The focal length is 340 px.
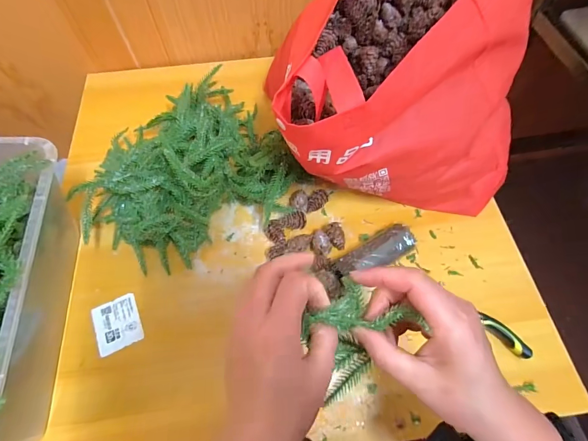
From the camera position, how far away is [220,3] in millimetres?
541

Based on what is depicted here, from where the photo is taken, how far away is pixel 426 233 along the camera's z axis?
0.446 meters

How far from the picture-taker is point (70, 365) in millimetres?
374

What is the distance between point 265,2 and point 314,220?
14.58 inches

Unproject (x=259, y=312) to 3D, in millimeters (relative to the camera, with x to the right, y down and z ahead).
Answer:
(-22, 58, 215)

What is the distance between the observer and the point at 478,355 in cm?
20.6

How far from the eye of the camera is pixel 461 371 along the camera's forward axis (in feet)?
0.671

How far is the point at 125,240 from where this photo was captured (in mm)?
442

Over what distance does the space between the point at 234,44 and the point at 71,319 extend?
1.634 feet

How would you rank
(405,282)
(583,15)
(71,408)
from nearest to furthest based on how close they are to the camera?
(405,282)
(71,408)
(583,15)

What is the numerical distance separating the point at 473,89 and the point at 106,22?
55.1cm

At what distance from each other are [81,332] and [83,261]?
0.087 meters

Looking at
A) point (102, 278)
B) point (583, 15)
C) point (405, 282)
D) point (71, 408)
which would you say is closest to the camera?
point (405, 282)

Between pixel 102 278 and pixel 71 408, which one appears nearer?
pixel 71 408

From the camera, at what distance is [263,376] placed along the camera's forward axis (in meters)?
0.200

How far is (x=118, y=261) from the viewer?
426 mm

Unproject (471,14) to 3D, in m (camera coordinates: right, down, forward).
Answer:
(0.161, -0.187, 0.310)

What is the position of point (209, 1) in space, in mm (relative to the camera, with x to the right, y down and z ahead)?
(-134, -345, 536)

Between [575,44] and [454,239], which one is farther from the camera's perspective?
[575,44]

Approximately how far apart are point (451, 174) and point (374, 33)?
218 mm

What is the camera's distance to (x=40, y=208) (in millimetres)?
313

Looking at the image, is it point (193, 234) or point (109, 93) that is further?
point (109, 93)

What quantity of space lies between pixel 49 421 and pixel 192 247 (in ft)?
0.739
